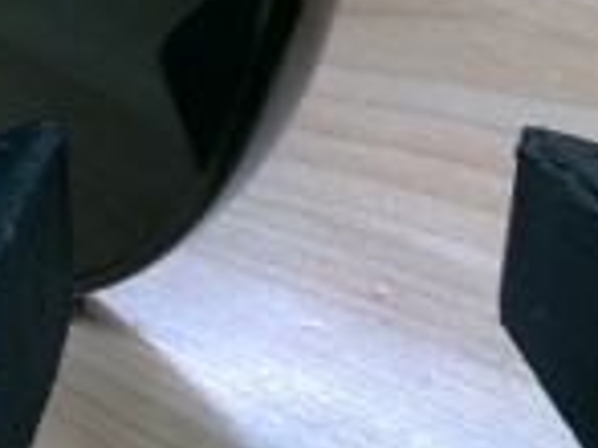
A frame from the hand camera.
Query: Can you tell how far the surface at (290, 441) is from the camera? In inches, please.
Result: The depth is 5.3 in.
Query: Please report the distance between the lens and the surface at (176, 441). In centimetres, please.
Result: I'd say 13.5 cm.
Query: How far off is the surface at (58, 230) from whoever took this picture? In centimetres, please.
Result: Roughly 8.8 cm from the viewpoint.
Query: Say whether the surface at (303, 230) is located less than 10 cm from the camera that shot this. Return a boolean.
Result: False
